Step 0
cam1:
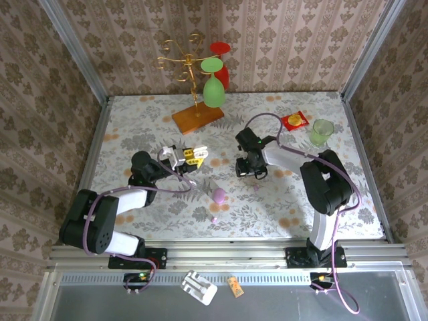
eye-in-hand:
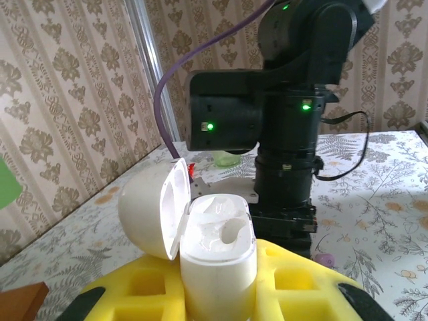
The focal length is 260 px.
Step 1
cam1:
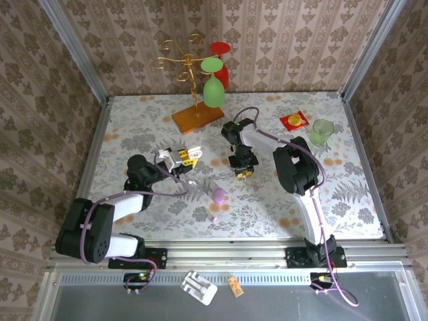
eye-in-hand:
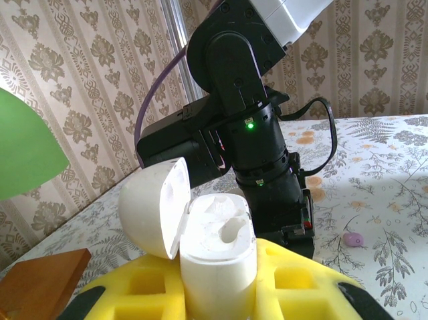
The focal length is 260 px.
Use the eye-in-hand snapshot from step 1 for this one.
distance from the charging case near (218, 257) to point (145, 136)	180 mm
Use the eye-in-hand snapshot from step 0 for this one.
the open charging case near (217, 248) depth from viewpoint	65 mm
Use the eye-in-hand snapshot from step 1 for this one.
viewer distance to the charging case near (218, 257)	60 mm
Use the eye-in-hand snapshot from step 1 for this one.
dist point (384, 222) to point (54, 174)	400 mm
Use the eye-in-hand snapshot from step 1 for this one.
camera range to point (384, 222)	339 mm
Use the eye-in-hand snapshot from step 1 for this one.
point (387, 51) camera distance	610 mm
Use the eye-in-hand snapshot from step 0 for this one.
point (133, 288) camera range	67 mm
